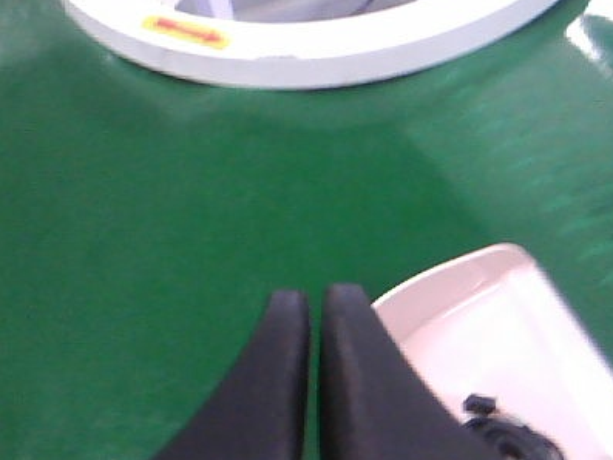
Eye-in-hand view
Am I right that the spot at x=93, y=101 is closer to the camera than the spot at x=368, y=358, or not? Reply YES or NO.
NO
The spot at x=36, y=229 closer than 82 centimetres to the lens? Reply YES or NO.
YES
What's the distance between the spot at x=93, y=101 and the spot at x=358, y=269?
Approximately 27.8 centimetres
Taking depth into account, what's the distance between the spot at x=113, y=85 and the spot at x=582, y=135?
Approximately 37.3 centimetres
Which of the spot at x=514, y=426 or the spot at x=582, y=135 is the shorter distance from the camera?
The spot at x=514, y=426
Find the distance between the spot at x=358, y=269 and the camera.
Approximately 49.7 centimetres
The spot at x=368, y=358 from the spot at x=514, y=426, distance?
Approximately 33.4 centimetres
